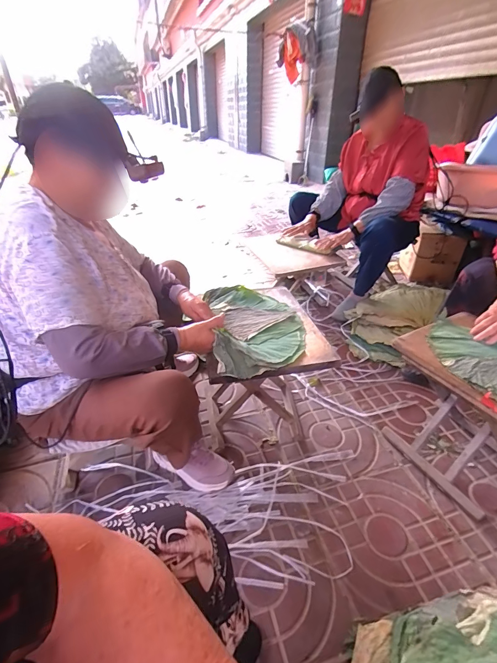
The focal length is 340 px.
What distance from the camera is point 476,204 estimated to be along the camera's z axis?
62.49 inches

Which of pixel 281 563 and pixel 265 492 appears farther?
pixel 265 492

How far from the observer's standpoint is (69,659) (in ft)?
0.786

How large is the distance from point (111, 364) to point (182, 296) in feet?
1.107

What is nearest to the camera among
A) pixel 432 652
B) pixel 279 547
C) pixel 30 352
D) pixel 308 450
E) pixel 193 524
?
pixel 193 524

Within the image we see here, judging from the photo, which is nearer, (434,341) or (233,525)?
(233,525)

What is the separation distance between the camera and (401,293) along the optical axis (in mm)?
1623

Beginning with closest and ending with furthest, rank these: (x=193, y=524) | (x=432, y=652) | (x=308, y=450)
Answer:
1. (x=193, y=524)
2. (x=432, y=652)
3. (x=308, y=450)

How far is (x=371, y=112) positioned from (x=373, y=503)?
5.043 feet

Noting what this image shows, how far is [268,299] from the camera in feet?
3.701

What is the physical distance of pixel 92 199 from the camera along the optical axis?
0.836m

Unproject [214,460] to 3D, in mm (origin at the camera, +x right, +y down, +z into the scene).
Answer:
(-91, 346, 911)

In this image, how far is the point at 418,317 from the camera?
1.440 m

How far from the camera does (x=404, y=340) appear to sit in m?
0.925

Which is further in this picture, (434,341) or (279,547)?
(434,341)

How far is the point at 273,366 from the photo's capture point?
0.781m

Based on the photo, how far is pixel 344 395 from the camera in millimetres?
1209

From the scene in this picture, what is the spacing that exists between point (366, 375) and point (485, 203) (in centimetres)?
103.3

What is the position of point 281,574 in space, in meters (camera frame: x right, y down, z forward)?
(0.072, 0.531, 0.742)

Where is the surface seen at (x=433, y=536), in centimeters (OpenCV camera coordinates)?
(44.3, 49.0, 81.2)

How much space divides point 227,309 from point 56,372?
0.496m

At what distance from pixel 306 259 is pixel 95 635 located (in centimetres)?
152.8

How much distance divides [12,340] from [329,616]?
2.771 feet
